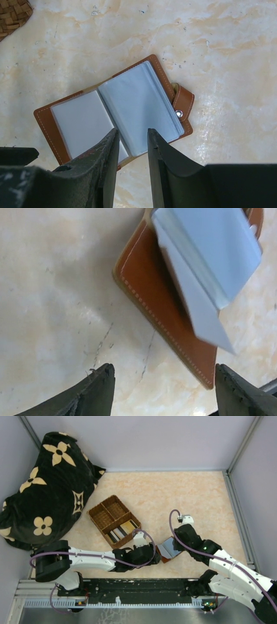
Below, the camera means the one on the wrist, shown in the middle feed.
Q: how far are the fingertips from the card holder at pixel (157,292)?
4.3 cm
